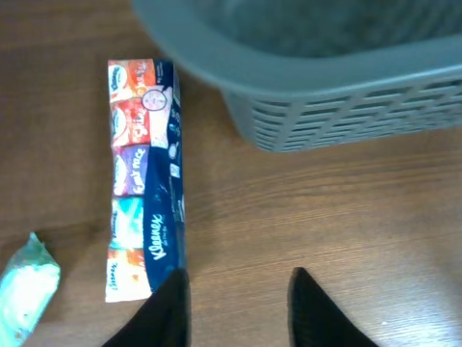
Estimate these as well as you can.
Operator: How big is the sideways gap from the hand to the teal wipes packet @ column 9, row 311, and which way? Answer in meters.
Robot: Left by 0.254 m.
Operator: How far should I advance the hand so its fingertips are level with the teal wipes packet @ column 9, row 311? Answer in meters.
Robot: Approx. 0.156 m.
